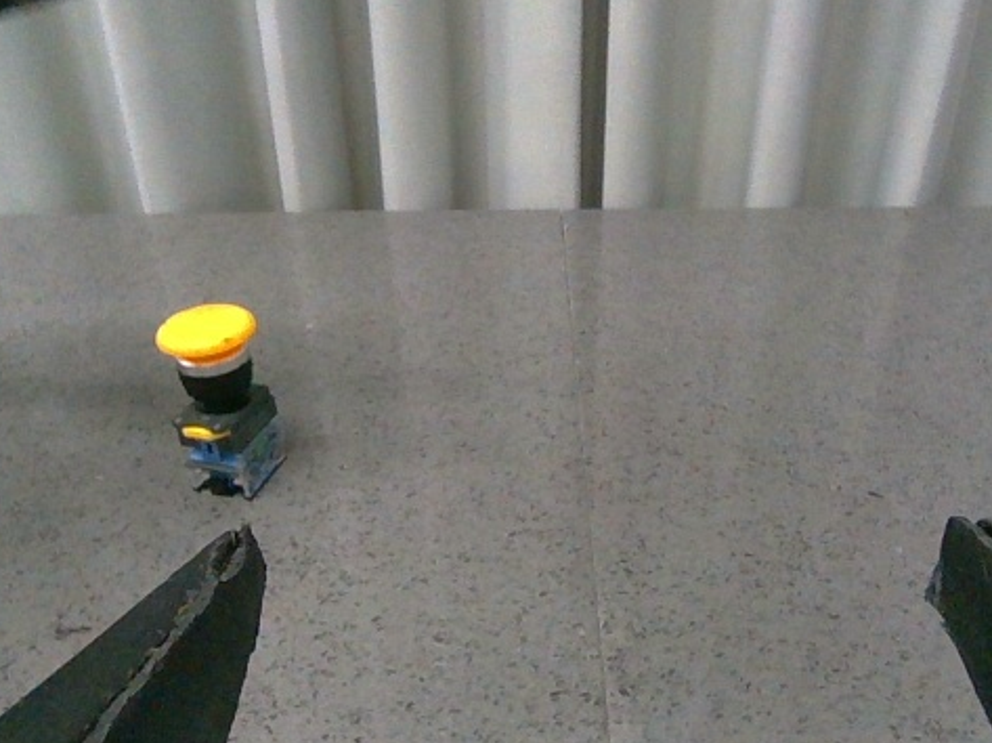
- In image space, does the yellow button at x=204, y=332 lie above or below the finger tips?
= above
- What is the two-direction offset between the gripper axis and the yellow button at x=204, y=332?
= left by 127 mm, down by 84 mm
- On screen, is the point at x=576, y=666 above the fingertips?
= no
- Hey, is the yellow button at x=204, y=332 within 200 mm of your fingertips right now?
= no
